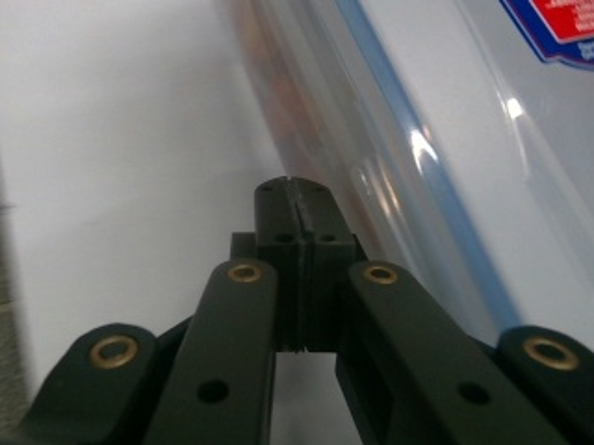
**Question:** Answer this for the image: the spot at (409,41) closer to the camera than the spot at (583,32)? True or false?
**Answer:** true

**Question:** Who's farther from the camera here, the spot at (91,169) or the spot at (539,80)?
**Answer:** the spot at (539,80)

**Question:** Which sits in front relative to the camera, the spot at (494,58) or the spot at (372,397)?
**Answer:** the spot at (372,397)

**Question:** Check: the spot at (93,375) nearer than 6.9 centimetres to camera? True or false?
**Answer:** true

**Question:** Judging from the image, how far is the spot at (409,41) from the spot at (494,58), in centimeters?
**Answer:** 4.2 centimetres

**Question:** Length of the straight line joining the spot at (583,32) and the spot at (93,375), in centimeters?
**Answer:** 25.7 centimetres

